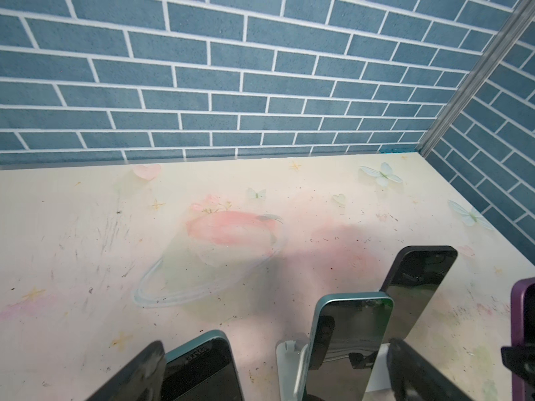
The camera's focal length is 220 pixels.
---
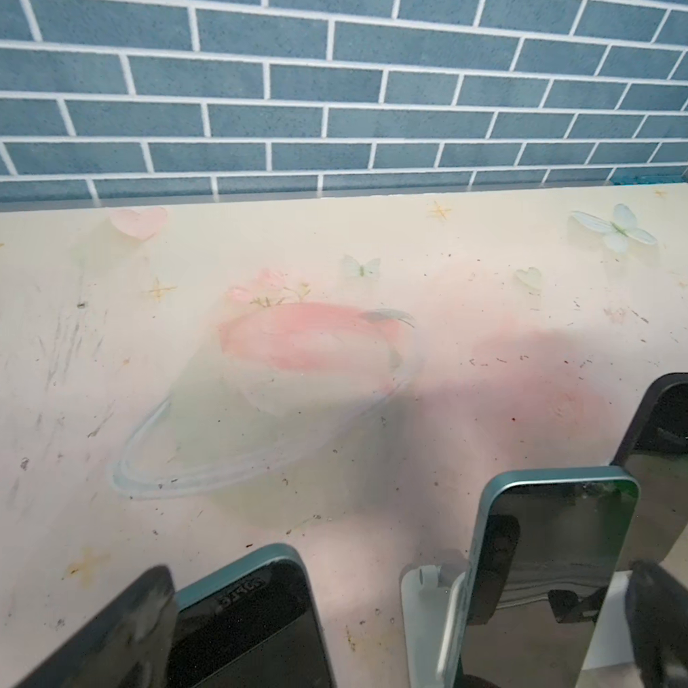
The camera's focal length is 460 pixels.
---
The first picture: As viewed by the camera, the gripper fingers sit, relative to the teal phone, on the left.
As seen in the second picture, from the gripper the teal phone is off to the right.
